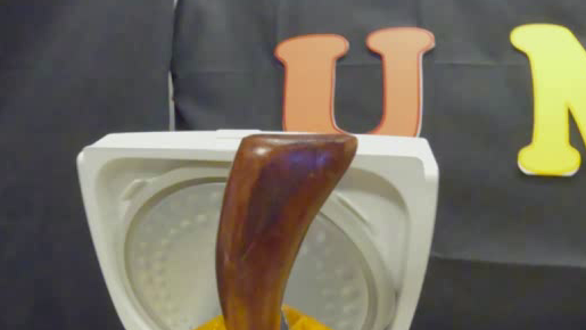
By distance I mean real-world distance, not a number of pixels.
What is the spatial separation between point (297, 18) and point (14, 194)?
66.5 centimetres

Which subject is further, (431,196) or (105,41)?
(105,41)

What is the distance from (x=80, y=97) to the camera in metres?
0.601

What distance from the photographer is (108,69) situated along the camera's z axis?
0.637 m

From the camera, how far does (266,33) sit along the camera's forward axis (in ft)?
2.268

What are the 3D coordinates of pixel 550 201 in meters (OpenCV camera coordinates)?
(0.431, 0.067, 0.487)

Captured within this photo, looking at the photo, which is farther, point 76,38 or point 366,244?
point 76,38

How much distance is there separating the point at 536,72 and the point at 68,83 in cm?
84.9

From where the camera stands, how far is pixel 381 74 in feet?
2.022

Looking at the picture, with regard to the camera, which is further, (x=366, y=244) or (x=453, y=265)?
(x=453, y=265)

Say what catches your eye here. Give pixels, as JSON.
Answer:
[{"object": "lid", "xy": [401, 206]}]

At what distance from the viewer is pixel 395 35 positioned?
600 mm

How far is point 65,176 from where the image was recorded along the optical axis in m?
0.589

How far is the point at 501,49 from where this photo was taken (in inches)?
20.65

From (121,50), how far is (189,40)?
0.501 ft

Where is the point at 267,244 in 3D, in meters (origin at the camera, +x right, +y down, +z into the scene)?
(-0.006, 0.021, 0.084)

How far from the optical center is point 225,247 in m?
0.085

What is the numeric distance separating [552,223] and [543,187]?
0.071 metres
